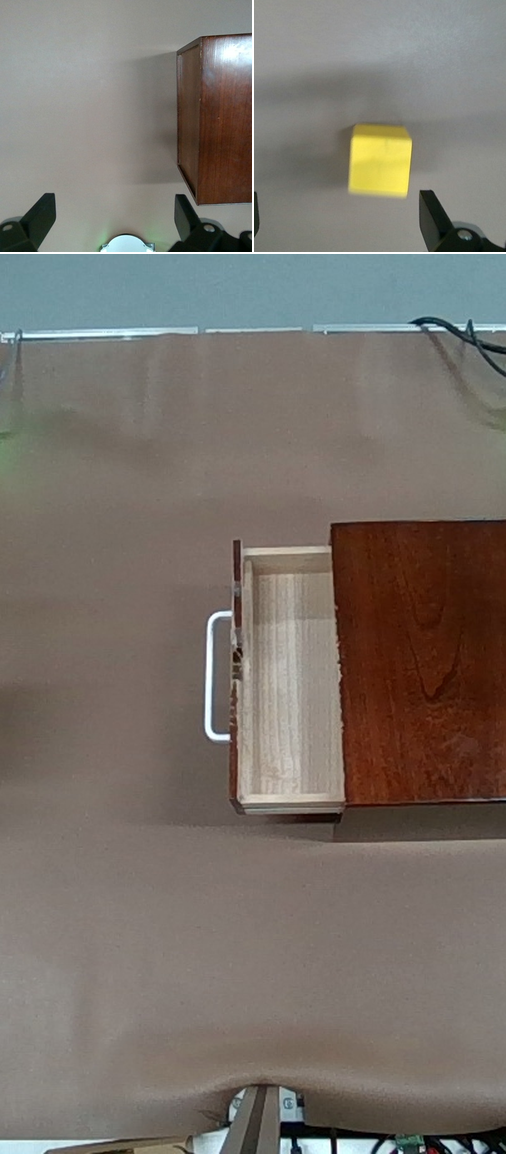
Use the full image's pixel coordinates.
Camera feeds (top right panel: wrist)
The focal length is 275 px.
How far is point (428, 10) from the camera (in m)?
0.250
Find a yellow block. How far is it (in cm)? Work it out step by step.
Position in the image: (380, 159)
Edges: (349, 157), (410, 162)
Size in pixels = √((410 − 349)² + (162 − 157)²) = 61 px
Physical size ≈ 4.9 cm
Depth = focal length × physical size ÷ size in pixels = 275 × 4.9 ÷ 61 = 22.1 cm
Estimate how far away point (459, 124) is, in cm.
26.1
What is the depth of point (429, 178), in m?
0.269
